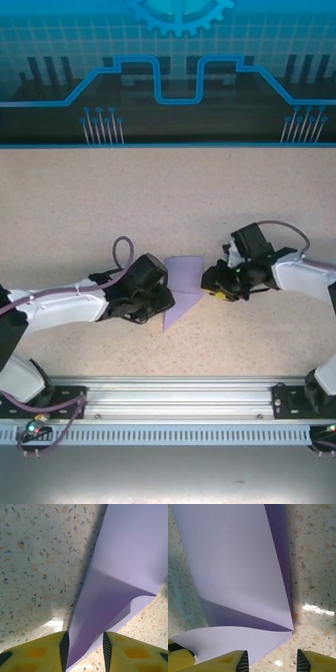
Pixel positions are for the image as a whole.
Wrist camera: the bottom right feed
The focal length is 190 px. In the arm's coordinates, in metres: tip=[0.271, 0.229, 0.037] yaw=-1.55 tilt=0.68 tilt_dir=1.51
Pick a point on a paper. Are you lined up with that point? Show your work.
Paper: at (230, 556)
Spot straight below the gripper: (304, 630)
Error right in the picture ~ -0.056 m
Error up in the picture ~ 0.036 m
Picture right, in the arm's axes = (cos(yaw), sin(yaw)) = (cos(-1.55), sin(-1.55)) = (0.021, -1.000)
Picture up, in the arm's axes = (-sin(yaw), cos(yaw)) = (1.000, 0.021)
Move = error right * picture right + error up * picture up = -0.056 * (0.021, -1.000) + 0.036 * (1.000, 0.021) = (0.035, 0.057) m
Target = tip + move = (0.271, 0.229) + (0.035, 0.057) = (0.306, 0.286) m
Distance to move = sqrt(0.035**2 + 0.057**2) = 0.067 m
Lined up (within 0.02 m)? 0.067 >= 0.02, so no
